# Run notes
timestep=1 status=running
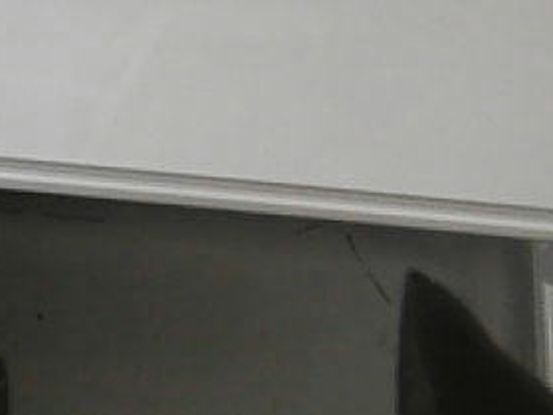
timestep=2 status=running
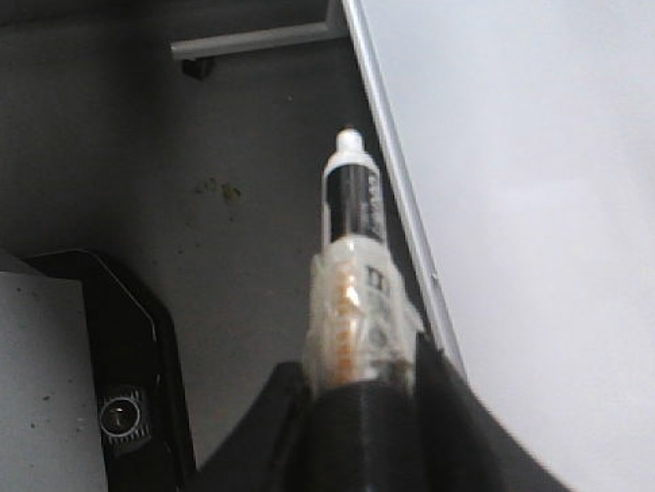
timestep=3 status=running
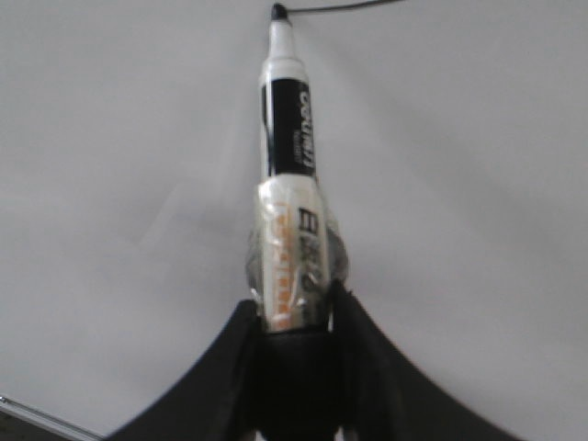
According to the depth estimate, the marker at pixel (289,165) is 11.9 cm from the camera.
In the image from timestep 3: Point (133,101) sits 19.7 cm from the camera.
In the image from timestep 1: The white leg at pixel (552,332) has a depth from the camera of 97.0 cm.
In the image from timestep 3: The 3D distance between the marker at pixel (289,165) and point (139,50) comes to 11.0 cm.
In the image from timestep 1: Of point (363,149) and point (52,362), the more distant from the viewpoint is point (52,362).
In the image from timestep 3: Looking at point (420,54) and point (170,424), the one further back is point (420,54).
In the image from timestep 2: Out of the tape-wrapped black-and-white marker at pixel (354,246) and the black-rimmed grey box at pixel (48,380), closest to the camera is the tape-wrapped black-and-white marker.
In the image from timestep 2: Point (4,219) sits 100.6 cm from the camera.
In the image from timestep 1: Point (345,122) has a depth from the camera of 38.3 cm.
